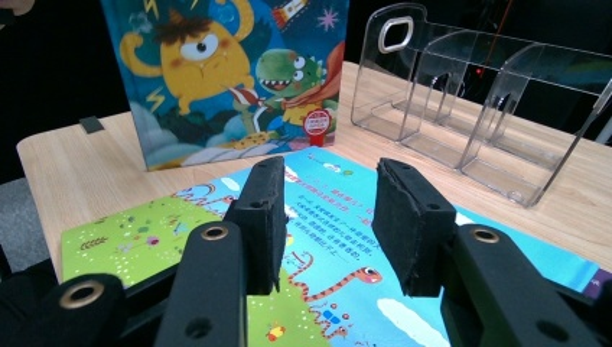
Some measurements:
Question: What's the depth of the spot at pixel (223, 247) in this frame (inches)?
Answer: 2.6 in

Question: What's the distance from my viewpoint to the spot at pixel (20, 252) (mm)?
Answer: 1018 mm

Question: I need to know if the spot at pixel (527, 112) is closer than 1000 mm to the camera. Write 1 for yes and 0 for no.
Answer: 0

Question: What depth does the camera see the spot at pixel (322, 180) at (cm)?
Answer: 29.5 cm

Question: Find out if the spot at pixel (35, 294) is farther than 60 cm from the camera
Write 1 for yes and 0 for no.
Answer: 0

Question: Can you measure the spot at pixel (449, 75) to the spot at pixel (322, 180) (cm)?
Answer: 25.5 cm

